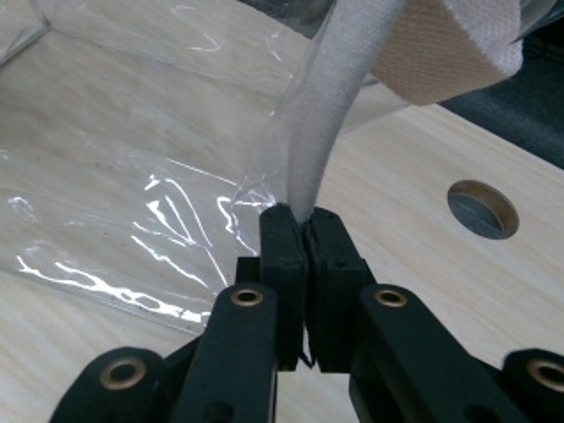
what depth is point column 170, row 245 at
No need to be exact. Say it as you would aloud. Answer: twenty-one centimetres
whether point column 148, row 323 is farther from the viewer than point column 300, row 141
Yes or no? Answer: yes
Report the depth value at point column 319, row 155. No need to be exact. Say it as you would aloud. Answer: nine centimetres
